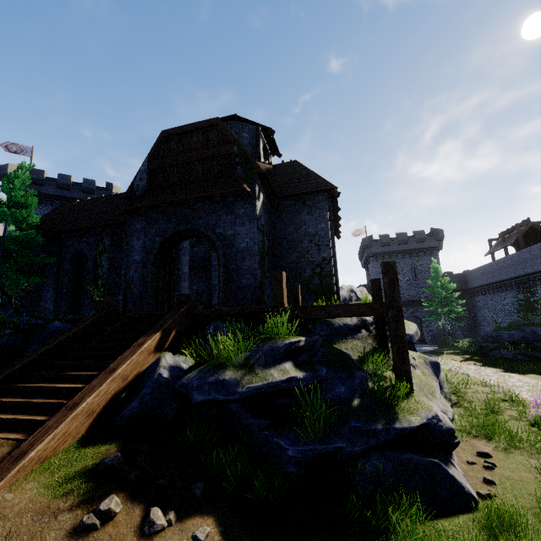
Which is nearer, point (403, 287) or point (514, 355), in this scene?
point (514, 355)

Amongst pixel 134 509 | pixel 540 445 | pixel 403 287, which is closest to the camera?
pixel 134 509

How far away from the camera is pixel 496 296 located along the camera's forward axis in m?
34.8

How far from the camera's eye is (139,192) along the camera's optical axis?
12.9m

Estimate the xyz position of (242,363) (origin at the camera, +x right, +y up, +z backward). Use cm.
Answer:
(-57, -190, -549)

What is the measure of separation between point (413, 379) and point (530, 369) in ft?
48.5

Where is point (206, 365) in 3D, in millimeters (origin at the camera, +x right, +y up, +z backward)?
(-1346, -2005, -5703)

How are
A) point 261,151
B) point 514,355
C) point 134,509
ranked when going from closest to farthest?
point 134,509, point 261,151, point 514,355

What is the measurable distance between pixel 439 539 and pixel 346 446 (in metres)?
1.86

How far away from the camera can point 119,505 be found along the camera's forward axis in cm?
362

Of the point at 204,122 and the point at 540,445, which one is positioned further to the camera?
the point at 204,122

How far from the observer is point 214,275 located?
20281 millimetres

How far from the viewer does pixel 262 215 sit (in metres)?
12.0

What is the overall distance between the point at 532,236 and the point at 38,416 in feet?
145

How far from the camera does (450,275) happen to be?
42688 mm

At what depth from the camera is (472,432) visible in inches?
329

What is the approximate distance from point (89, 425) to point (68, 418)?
1.54ft

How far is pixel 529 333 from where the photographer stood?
22.7m

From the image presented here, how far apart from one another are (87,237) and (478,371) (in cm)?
2670

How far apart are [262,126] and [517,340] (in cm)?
2707

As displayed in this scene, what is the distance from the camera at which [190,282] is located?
2100 centimetres

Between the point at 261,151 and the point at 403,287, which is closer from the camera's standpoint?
the point at 261,151

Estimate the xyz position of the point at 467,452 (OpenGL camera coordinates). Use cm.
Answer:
(517, -480, -712)
